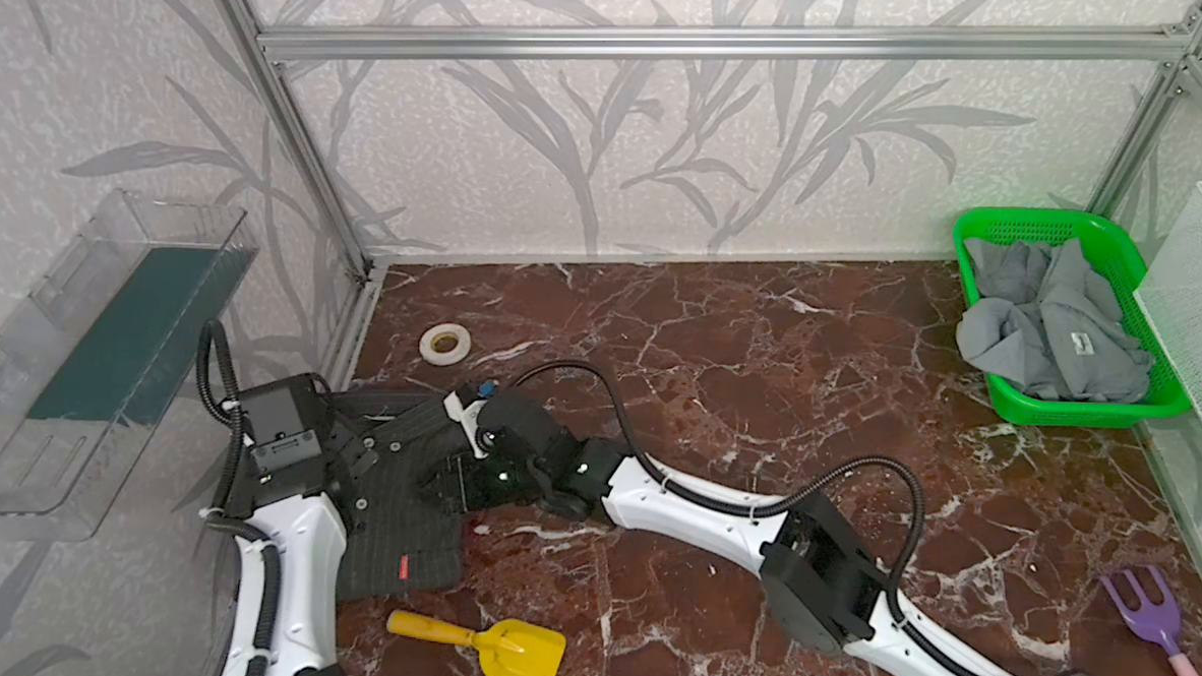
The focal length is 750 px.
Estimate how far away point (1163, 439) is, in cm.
107.7
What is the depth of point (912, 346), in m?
1.140
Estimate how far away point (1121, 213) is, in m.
1.168
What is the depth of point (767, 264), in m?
1.255
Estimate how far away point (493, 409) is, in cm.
76.5
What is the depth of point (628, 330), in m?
1.161
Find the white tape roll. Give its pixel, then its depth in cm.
(447, 344), 114.2 cm
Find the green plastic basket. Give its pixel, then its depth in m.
(1062, 332), 1.048 m
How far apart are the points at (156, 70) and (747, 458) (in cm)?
83.1
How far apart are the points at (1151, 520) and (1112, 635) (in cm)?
17.2
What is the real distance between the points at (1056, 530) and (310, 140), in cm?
114.8
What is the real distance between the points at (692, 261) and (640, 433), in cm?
35.3
